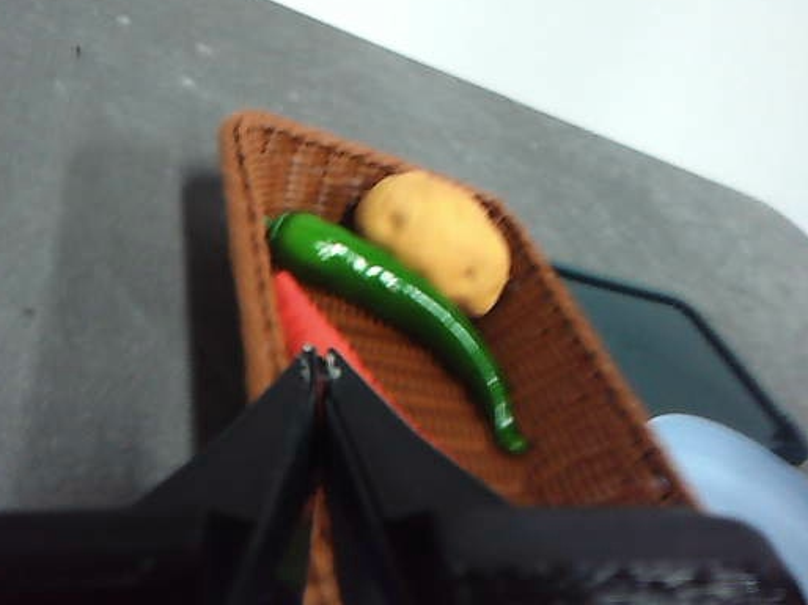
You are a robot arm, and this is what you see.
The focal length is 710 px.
> Is the yellow potato inside a full-height crop that spans from the image's right edge to the gripper?
yes
> If the image is split into two equal columns numbered 0 and 1 from the left, which holds the basket at (596, 454), column 1 or column 0?
column 1
